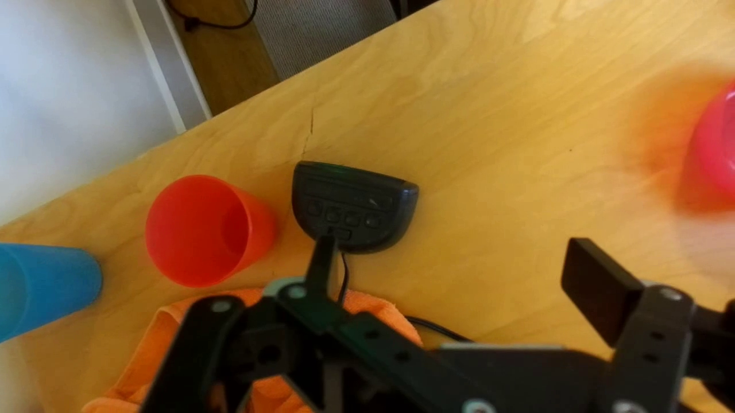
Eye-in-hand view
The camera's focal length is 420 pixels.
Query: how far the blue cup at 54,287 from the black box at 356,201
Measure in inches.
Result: Approximately 9.4 in.
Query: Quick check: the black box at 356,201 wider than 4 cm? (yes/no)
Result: yes
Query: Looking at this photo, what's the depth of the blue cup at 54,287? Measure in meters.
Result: Approximately 0.322 m.
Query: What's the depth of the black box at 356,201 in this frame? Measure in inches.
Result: Close to 12.4 in.
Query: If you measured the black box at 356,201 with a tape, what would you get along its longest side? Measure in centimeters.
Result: Maybe 9.3 cm.
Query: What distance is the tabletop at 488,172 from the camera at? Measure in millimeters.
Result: 345 mm, roughly.
